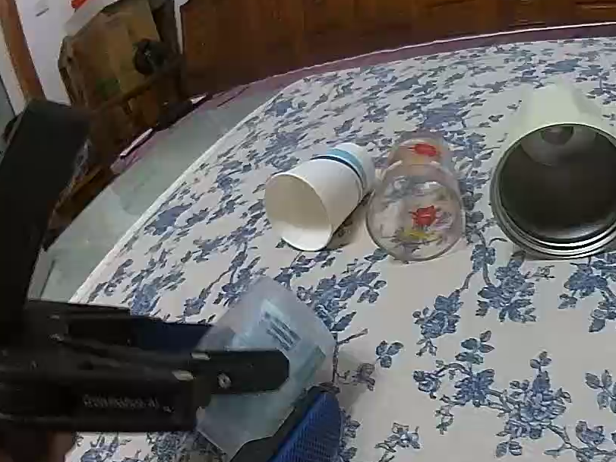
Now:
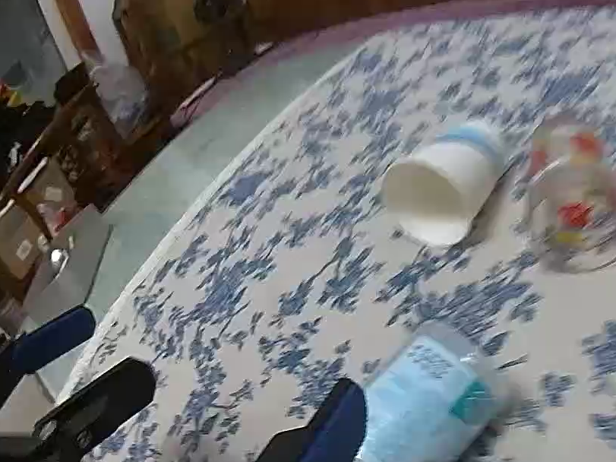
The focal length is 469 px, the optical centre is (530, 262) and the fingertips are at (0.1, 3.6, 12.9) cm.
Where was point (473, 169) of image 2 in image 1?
[337, 182]
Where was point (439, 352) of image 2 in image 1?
[287, 323]
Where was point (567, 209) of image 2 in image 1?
[418, 212]
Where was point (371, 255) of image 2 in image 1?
[258, 263]
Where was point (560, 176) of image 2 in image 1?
[394, 175]
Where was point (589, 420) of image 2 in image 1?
[412, 376]
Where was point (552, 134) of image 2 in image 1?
[401, 145]
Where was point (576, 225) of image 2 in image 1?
[424, 224]
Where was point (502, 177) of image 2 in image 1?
[370, 192]
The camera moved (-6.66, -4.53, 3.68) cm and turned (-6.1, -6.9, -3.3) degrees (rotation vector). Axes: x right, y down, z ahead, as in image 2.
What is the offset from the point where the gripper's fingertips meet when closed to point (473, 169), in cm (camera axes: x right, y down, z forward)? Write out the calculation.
Same point in image 1: (337, 182)
Lens distortion: too large to triangulate
Depth by eye ≈ 31.0 cm
Right of the camera = (x − centre x) × depth / focal length = (473 − 530) × 31.0 / 469 = -3.8 cm
Down from the camera = (y − centre y) × depth / focal length = (169 − 262) × 31.0 / 469 = -6.1 cm
From the fingertips = (right, down, depth) − fingertips = (-3.8, -6.1, 31.0) − (0.1, 3.6, 12.9) = (-3.9, -9.7, 18.1) cm
If I closed now, would that point be between the fingertips? no
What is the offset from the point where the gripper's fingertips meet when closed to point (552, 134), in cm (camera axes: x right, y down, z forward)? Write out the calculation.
Same point in image 1: (401, 145)
Lens distortion: too large to triangulate
Depth by eye ≈ 30.2 cm
Right of the camera ≈ 1.5 cm
Down from the camera ≈ -8.4 cm
From the fingertips = (right, down, depth) − fingertips = (1.5, -8.4, 30.2) − (0.1, 3.6, 12.9) = (1.4, -12.0, 17.3) cm
If I closed now, would that point be between the fingertips? no
